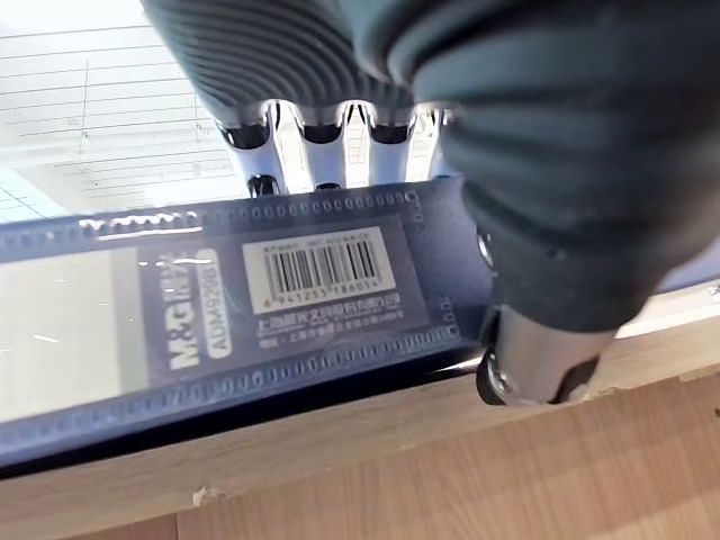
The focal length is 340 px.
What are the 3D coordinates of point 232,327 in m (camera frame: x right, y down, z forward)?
(-0.034, 0.012, 0.085)

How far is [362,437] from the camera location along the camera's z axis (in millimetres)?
98

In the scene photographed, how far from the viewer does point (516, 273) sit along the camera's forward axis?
0.223 feet

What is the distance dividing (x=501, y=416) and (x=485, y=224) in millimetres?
77

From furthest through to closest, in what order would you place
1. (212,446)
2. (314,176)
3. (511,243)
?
(314,176) > (212,446) > (511,243)

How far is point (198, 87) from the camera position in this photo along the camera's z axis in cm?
8.1

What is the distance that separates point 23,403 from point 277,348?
0.179 feet

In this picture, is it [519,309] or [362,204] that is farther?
[362,204]

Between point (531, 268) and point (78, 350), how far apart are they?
0.326ft

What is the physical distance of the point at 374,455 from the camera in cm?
10.3

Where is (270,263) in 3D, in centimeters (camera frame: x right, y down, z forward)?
(-2.7, -0.4, 9.3)

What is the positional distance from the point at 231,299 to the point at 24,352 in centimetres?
4.5

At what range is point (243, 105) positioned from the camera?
0.087m

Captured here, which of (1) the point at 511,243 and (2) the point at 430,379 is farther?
(2) the point at 430,379

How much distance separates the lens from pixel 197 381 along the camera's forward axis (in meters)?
0.079

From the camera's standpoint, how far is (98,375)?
0.077 meters

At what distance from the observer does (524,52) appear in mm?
44

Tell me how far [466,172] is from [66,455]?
0.104 meters

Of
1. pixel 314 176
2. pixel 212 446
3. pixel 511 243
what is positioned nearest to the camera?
pixel 511 243

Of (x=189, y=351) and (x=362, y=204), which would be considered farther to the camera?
(x=362, y=204)

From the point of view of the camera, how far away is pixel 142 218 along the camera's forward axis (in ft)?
0.290

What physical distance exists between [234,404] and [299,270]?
0.120ft

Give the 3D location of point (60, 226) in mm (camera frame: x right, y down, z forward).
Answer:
(-77, -13, 85)
